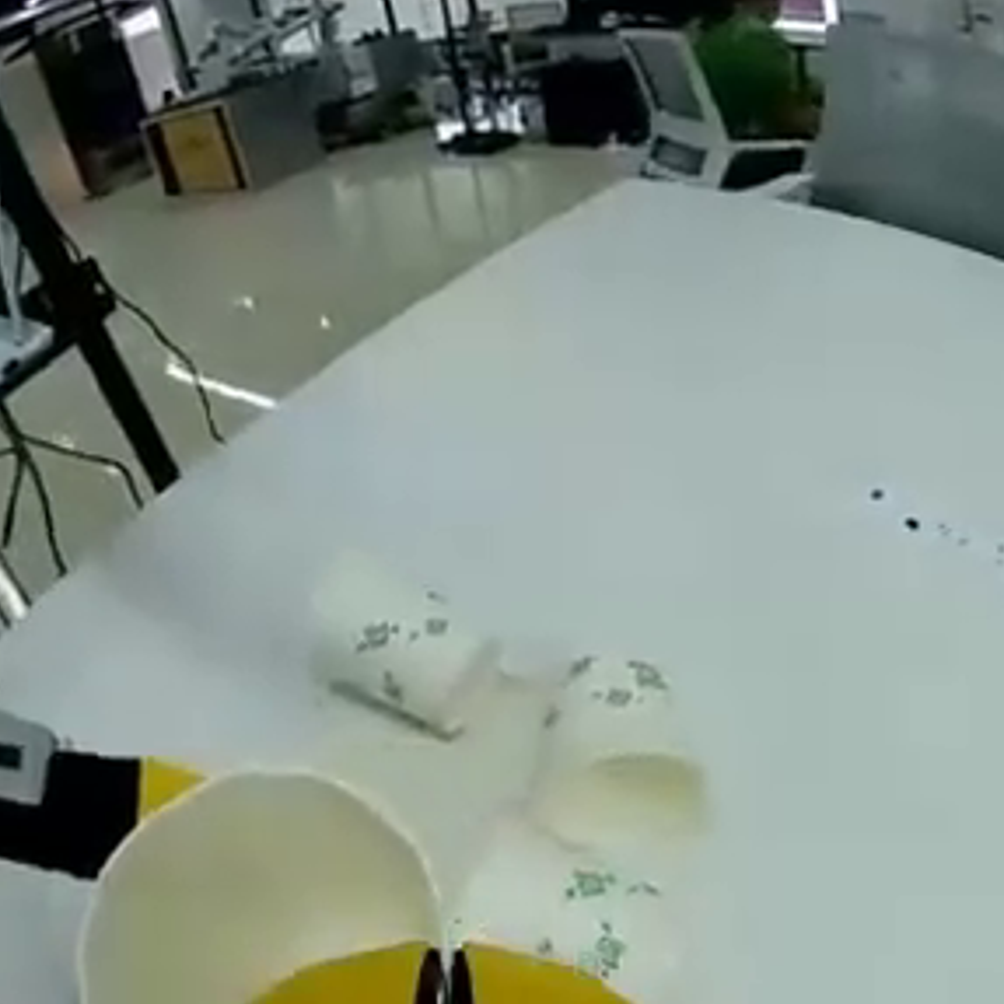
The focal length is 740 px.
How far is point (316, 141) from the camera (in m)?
4.066
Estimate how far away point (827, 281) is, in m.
0.643
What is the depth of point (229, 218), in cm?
366.8
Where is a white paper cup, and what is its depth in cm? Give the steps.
Location: (617, 778)
Edge pixels: (543, 757), (694, 757)
Apparent size = 694 - 543 = 151 px
Physical size: about 6.0 cm
Depth = focal length * physical size / apparent size = 740 * 6.0 / 151 = 29.4 cm
